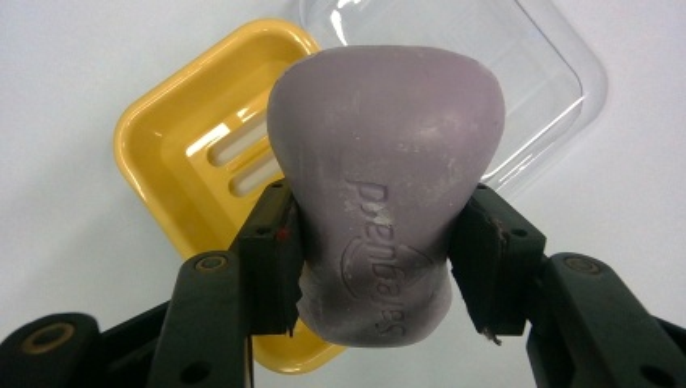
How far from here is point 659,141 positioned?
17.3cm

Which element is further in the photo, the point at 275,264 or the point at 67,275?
the point at 67,275

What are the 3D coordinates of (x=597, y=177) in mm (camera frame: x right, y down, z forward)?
(127, -9, 174)

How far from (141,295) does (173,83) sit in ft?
0.353

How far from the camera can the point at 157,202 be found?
13.8 cm

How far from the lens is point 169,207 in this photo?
0.141m

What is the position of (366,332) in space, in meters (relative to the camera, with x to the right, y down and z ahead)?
(0.006, 0.036, 0.092)

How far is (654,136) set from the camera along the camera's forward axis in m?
0.173

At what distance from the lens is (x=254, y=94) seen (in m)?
0.159

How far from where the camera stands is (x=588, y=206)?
0.571 feet

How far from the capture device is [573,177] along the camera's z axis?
6.84 inches

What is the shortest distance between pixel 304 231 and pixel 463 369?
0.138m

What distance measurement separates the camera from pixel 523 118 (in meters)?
0.172

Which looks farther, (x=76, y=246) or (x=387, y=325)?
(x=76, y=246)

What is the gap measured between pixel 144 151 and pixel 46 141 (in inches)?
2.77

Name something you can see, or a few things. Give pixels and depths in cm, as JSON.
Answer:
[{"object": "yellow soap dish", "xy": [173, 154], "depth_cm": 15.7}, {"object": "white table cover", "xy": [65, 243], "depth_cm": 17.2}]

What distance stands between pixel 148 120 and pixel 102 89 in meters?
0.057
